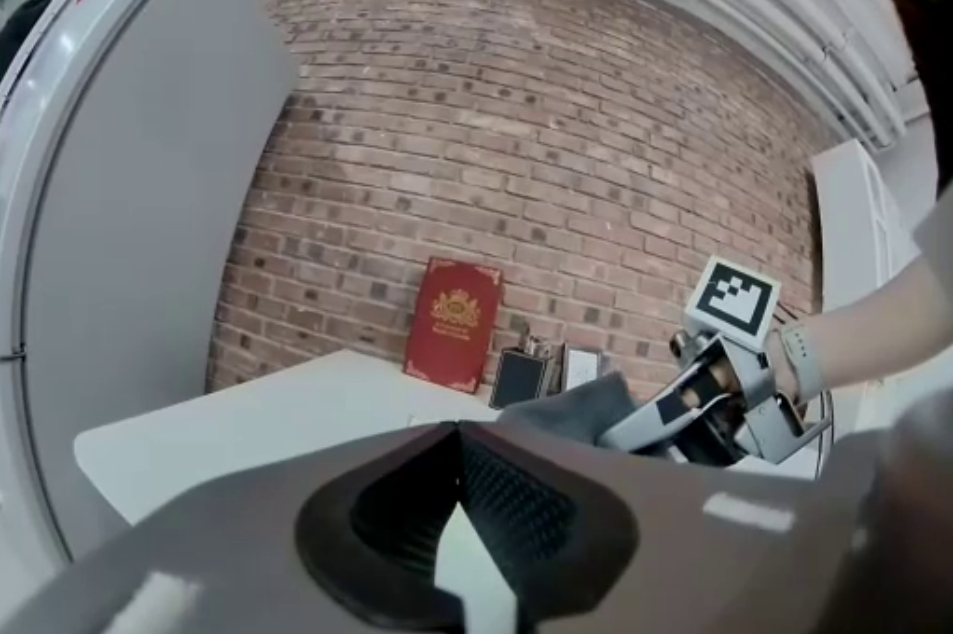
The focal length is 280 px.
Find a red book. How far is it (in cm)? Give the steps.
Location: (457, 295)
Opposite edges: (415, 314), (491, 333)
Apparent size = sqrt((491 - 415)^2 + (333 - 314)^2) = 78 px
Physical size ≈ 17.4 cm
Distance = focal length * physical size / apparent size = 280 * 17.4 / 78 = 62.5 cm
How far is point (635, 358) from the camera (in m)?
0.705
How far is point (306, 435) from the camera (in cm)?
27.0
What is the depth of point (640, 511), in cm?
4.4
